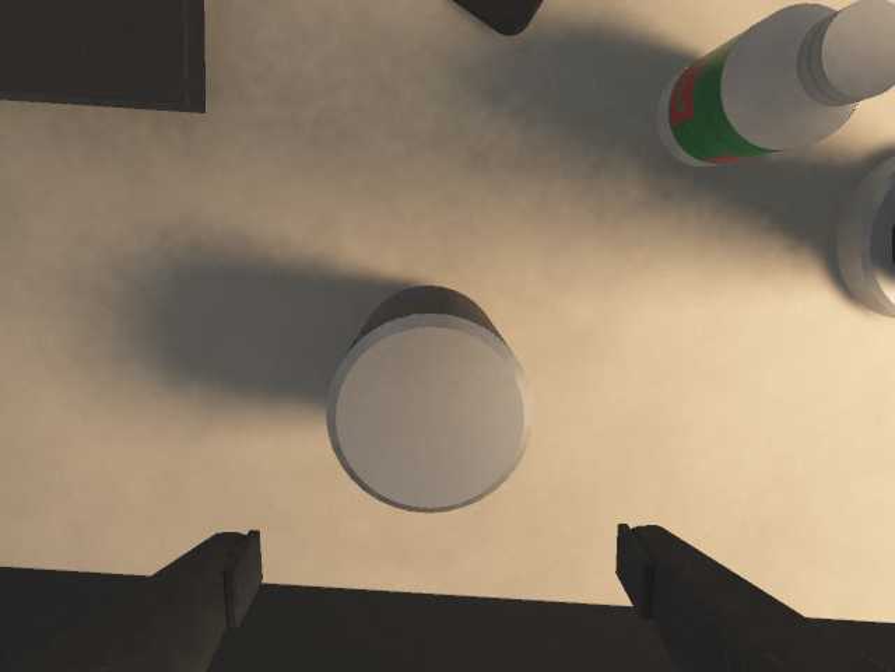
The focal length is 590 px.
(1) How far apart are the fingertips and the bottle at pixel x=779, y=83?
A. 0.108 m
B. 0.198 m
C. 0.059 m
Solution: B. 0.198 m
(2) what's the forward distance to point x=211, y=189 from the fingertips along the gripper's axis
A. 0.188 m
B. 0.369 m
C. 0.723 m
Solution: A. 0.188 m
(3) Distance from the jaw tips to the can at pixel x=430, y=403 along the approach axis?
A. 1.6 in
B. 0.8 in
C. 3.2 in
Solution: C. 3.2 in
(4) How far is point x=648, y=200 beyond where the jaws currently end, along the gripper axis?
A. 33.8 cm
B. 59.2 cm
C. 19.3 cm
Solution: C. 19.3 cm
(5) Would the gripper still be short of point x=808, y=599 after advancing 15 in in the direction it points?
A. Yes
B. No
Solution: B. No
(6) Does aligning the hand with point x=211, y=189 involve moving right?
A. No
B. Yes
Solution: A. No
